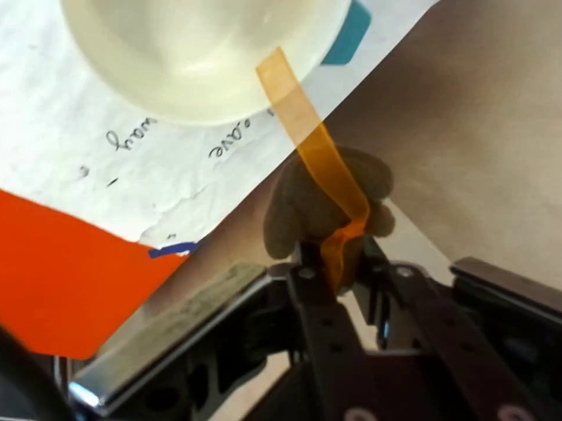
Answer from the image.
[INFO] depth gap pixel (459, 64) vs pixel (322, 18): 30.2 cm
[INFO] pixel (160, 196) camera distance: 29.8 cm
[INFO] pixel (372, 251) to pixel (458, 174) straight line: 45.0 cm
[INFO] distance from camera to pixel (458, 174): 55.0 cm
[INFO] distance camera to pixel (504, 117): 48.6 cm
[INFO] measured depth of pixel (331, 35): 19.1 cm
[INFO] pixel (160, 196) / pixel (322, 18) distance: 16.4 cm
